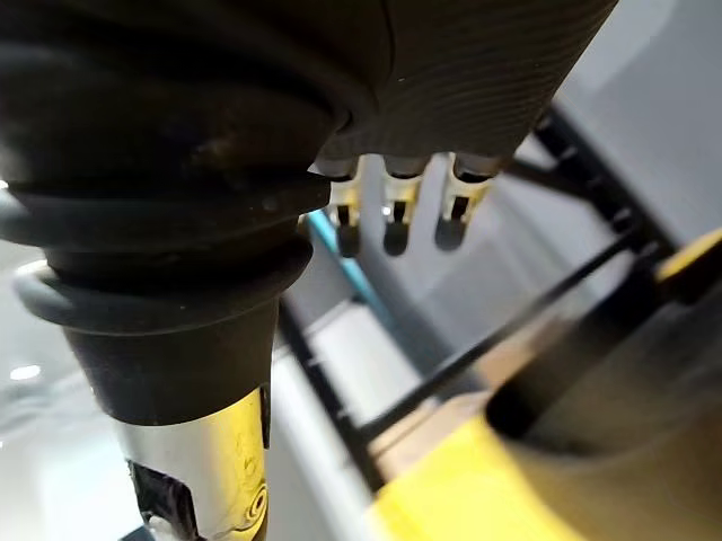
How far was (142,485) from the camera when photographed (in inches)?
3.16

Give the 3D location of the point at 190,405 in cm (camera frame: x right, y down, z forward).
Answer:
(-3.5, 2.6, 7.3)

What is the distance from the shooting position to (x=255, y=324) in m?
0.07

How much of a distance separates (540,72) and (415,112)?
26 millimetres

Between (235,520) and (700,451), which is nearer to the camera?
(235,520)

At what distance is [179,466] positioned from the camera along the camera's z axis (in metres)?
0.08

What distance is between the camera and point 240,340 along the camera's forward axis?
7.0 centimetres

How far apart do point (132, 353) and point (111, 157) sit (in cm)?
3.7

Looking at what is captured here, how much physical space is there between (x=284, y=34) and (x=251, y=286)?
0.130 feet

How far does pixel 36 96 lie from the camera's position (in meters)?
0.04

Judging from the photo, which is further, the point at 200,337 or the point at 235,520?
the point at 235,520

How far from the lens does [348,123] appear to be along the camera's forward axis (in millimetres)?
73

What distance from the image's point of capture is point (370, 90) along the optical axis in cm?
6.6

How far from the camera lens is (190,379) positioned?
0.07m

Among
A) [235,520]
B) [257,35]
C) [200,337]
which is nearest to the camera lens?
[257,35]

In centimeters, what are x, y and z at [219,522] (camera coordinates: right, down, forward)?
(-3.3, 5.8, 8.3)

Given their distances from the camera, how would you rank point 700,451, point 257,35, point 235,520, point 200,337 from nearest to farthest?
point 257,35 → point 200,337 → point 235,520 → point 700,451

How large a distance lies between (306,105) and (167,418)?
6.9 centimetres

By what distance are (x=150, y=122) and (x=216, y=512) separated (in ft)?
0.28

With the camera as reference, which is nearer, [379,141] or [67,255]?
[67,255]

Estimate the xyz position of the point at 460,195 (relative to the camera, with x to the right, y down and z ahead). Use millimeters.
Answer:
(47, -39, 149)

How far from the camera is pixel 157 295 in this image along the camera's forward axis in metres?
0.06
